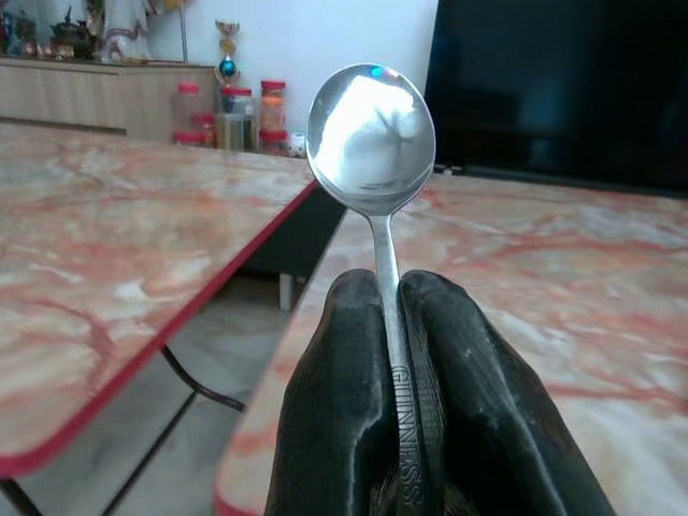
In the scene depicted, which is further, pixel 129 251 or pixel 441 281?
pixel 129 251

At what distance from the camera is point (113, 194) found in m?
0.641

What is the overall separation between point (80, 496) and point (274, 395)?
33.86 inches

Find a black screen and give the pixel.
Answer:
[559,85]

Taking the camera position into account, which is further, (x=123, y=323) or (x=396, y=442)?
(x=123, y=323)

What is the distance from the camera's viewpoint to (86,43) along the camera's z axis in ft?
3.935

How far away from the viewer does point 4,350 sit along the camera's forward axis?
0.303 m

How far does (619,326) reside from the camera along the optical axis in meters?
0.387

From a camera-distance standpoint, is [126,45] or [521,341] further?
[126,45]

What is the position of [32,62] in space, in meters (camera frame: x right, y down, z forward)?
(-0.792, -0.483, 1.102)

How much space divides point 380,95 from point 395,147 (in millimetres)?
17

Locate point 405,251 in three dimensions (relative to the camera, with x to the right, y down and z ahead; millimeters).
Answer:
(72, -3, 515)

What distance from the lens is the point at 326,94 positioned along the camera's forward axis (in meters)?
0.131

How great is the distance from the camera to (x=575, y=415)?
28.1 cm

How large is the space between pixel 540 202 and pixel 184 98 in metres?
1.068

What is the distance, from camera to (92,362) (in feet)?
0.972

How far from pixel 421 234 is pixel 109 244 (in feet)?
1.217

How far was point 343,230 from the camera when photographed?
566mm
